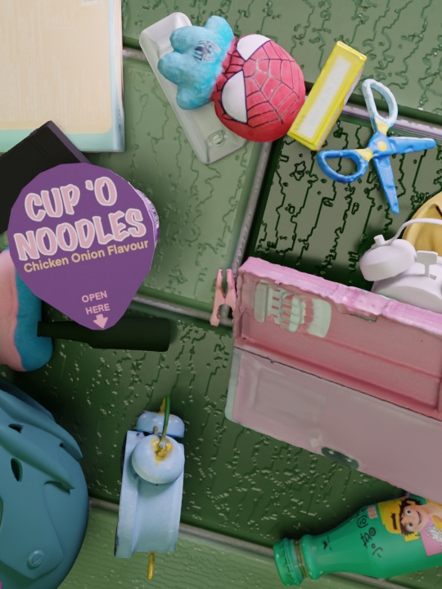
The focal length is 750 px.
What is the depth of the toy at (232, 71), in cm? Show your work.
Edge pixels: (170, 38), (304, 103)
Real size across the view ≈ 12.9 cm
Apparent size = √((304 − 170)² + (103 − 38)²) = 149 px
Distance = focal length × real size ÷ apparent size = 750 × 12.9 ÷ 149 = 64.9 cm
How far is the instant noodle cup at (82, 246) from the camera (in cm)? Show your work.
Edge pixels: (15, 200), (145, 277)
Real size across the view ≈ 13.4 cm
Apparent size = √((145 − 15)² + (277 − 200)²) = 151 px
Distance = focal length × real size ÷ apparent size = 750 × 13.4 ÷ 151 = 66.6 cm
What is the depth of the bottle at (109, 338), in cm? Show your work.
Edge pixels: (37, 328), (175, 335)
Real size across the view ≈ 13.0 cm
Apparent size = √((175 − 37)² + (335 − 328)²) = 138 px
Distance = focal length × real size ÷ apparent size = 750 × 13.0 ÷ 138 = 70.7 cm
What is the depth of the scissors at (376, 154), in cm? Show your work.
Edge pixels: (386, 86), (333, 181)
Real size across the view ≈ 9.4 cm
Apparent size = √((386 − 333)² + (181 − 86)²) = 109 px
Distance = focal length × real size ÷ apparent size = 750 × 9.4 ÷ 109 = 64.7 cm
